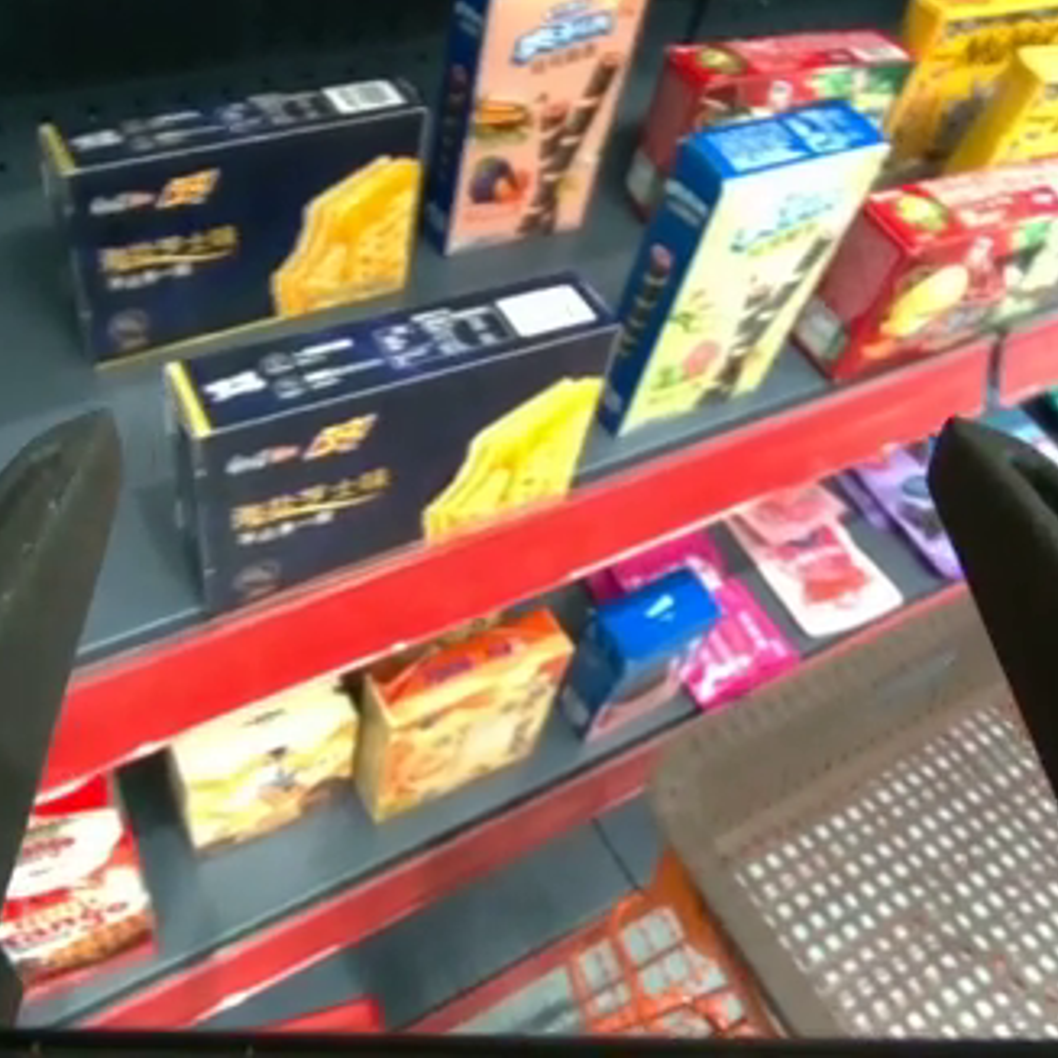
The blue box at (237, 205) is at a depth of 48 cm.
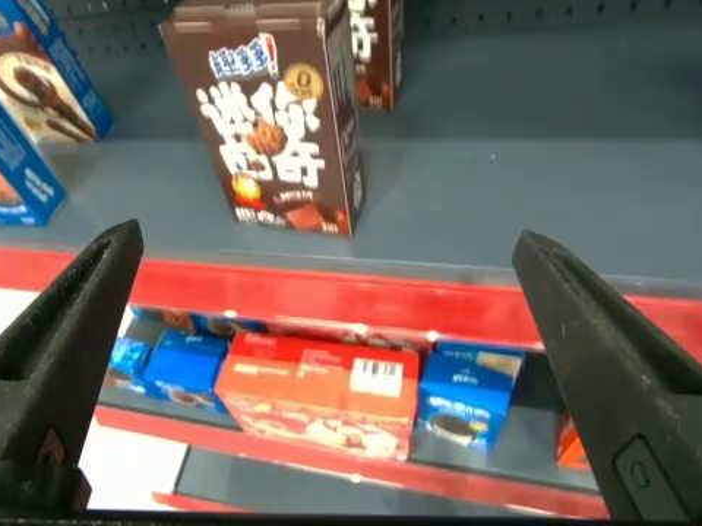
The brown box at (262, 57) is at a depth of 24 cm.
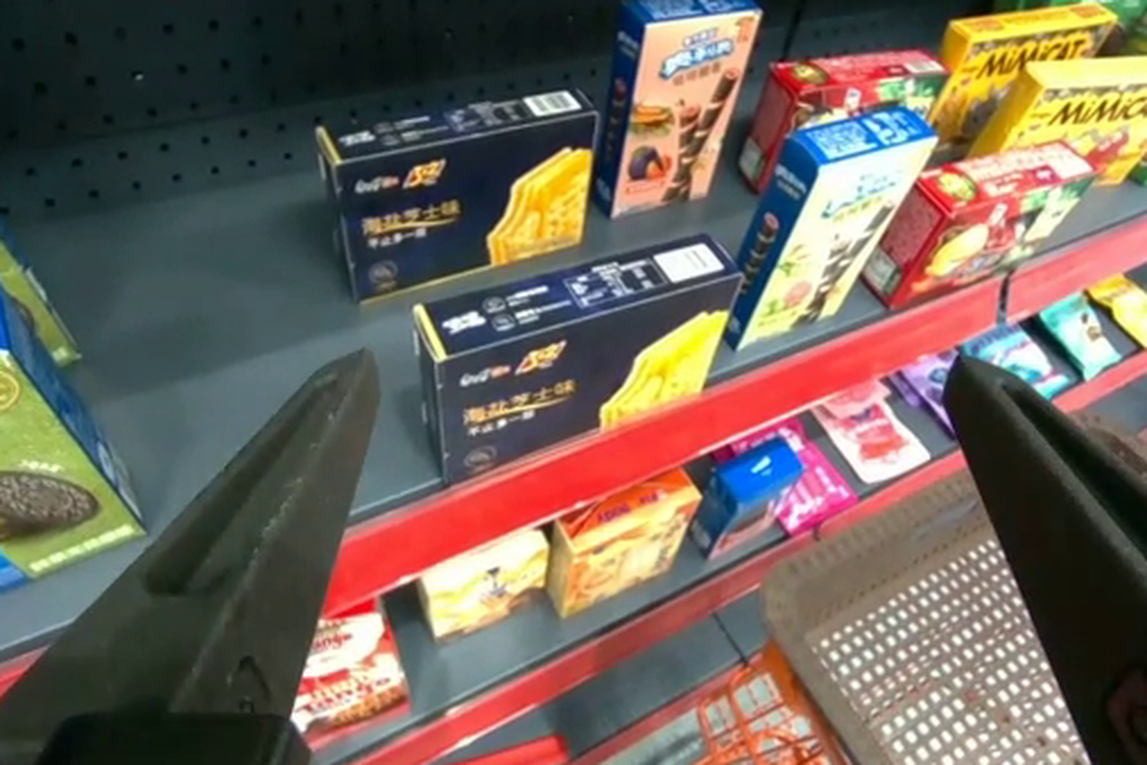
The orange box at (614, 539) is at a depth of 73 cm.
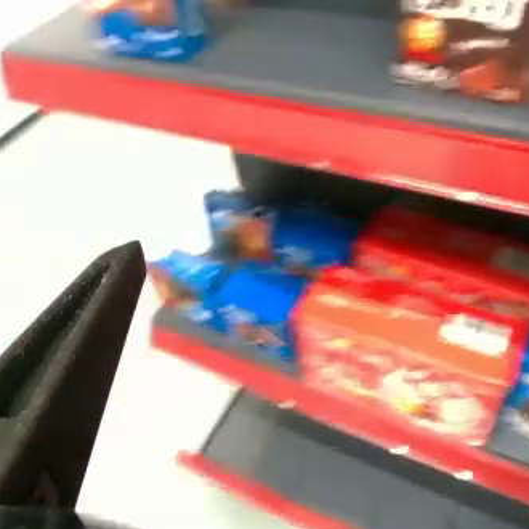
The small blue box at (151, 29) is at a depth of 40 cm.
